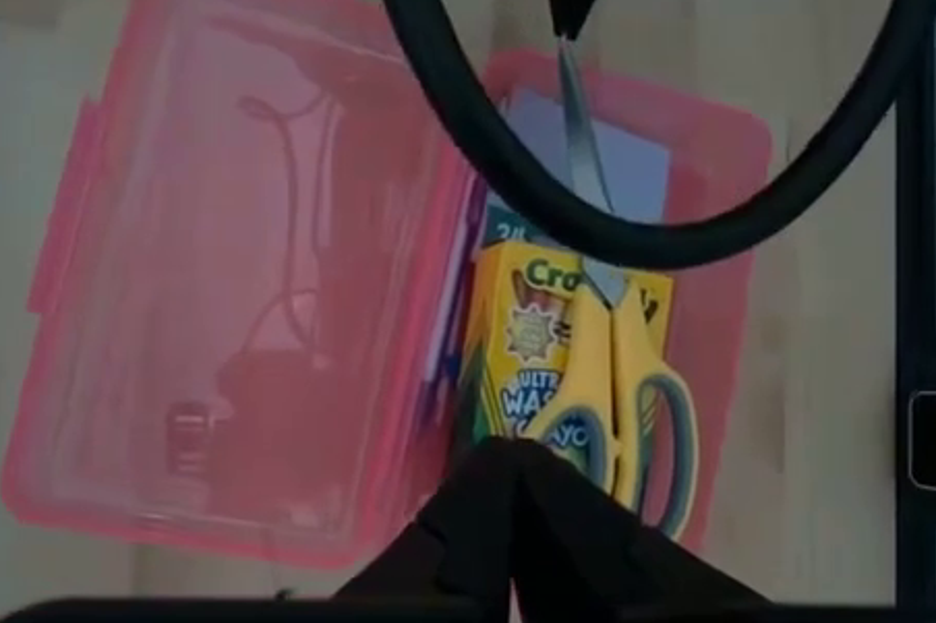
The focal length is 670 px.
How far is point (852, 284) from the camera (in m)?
0.32
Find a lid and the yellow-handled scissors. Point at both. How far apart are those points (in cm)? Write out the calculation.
Lid: at (239, 280), depth ≈ 27.4 cm
Yellow-handled scissors: at (616, 371), depth ≈ 25.2 cm
Gap in the image plane ≈ 15.3 cm
Depth gap = 27.4 - 25.2 = 2.2 cm
Total distance = √(gap in the image plane² + depth gap²) = √(15.3² + 2.2²) = 15.5 cm
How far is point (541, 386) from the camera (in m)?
0.25
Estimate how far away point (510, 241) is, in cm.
25.0
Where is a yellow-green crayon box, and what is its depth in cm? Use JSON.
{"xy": [529, 274], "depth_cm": 24.8}
